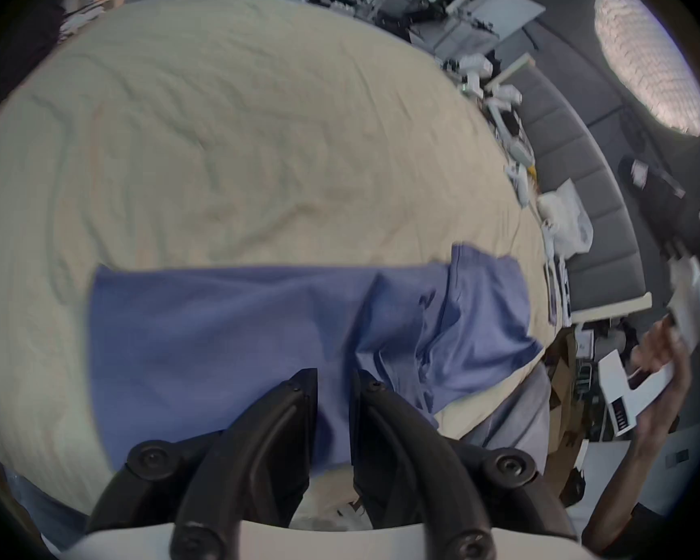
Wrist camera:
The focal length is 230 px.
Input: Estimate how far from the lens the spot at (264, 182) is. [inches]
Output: About 6.6 in from the camera.
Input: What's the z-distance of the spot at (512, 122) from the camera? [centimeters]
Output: 57.2 cm from the camera.
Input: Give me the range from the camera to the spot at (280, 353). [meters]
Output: Approximately 0.143 m.
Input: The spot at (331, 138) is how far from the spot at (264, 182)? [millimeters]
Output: About 98 mm apart.
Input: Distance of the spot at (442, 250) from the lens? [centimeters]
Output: Roughly 25.3 cm.
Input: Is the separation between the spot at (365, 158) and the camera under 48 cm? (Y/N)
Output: Y.
